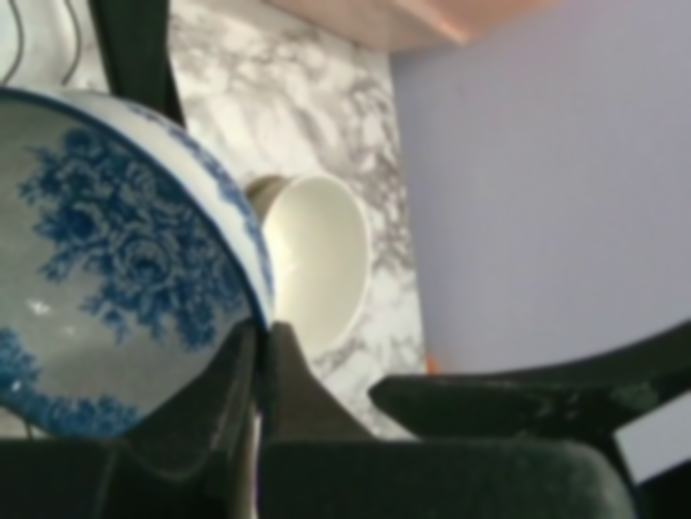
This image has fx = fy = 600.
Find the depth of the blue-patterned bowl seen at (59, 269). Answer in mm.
177
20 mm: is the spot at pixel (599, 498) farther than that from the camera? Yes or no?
Yes.
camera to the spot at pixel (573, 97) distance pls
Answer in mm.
689
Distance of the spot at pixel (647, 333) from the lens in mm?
678
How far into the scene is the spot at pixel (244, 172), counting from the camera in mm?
473
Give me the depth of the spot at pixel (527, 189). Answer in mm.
722
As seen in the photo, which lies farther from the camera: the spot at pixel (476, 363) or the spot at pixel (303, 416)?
spot at pixel (476, 363)
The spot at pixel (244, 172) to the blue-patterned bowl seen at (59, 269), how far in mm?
305
